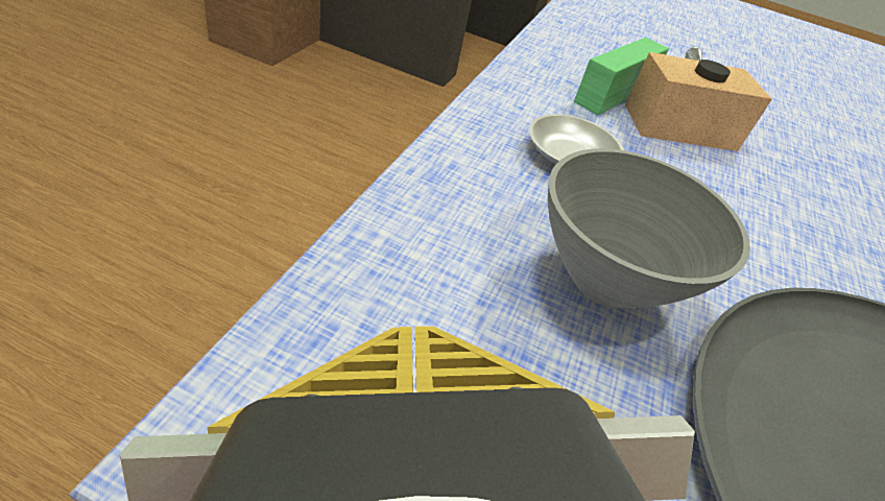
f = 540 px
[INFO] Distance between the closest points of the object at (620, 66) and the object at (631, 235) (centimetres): 18
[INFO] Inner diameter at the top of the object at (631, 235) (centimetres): 11
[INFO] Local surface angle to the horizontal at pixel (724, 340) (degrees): 27
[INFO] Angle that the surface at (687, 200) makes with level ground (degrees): 69
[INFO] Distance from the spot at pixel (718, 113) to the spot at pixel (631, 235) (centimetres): 22
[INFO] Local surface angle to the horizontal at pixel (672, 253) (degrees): 56
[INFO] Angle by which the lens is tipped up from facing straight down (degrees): 47
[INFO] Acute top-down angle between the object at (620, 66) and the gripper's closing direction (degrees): 43
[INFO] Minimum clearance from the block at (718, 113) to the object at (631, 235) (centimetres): 16
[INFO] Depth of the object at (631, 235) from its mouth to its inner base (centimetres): 6
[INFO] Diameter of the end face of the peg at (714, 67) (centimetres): 3
